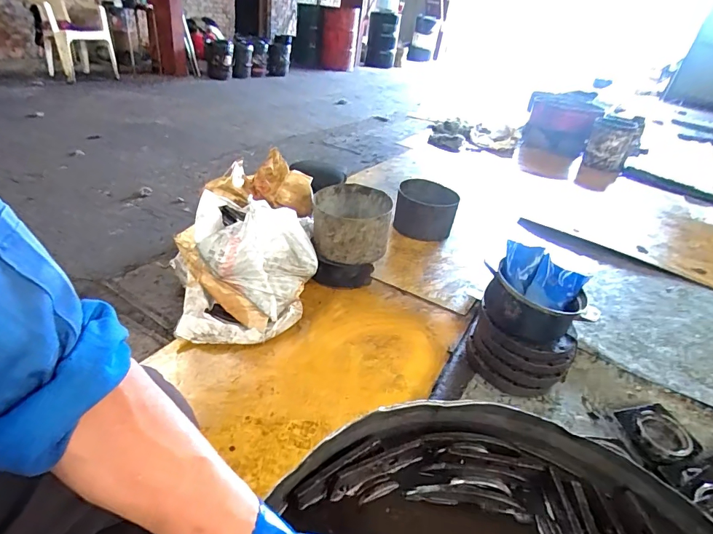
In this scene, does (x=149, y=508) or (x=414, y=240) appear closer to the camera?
(x=149, y=508)

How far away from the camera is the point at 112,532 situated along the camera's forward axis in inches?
16.40

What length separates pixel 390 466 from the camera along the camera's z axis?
1.808 ft

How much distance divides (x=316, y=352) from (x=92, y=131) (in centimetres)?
211.8

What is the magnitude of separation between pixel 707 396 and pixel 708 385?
65mm

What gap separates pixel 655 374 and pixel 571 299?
0.464 metres

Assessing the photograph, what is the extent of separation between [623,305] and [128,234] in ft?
6.409

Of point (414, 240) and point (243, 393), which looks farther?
point (414, 240)

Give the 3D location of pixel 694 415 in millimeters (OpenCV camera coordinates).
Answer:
(871, 383, 1104)

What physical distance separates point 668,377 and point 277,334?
118.7 centimetres

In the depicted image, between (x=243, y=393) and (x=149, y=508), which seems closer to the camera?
(x=149, y=508)

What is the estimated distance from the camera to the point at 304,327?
52.65 inches

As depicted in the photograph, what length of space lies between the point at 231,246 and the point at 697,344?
157.3 centimetres

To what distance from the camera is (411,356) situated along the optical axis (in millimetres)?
1247

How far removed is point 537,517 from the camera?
1.751 ft

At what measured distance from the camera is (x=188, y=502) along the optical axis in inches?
12.89

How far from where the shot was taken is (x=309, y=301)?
1424 mm

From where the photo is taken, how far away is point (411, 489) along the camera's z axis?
0.527 meters

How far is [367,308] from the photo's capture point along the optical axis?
1451 mm

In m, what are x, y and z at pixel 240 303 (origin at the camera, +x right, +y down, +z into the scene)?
(-0.361, 0.114, 1.264)

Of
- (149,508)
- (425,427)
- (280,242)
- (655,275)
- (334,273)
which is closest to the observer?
(149,508)

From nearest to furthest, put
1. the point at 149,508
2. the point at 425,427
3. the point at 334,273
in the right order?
the point at 149,508
the point at 425,427
the point at 334,273

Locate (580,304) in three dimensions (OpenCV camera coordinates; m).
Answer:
(0.570, 0.096, 1.077)
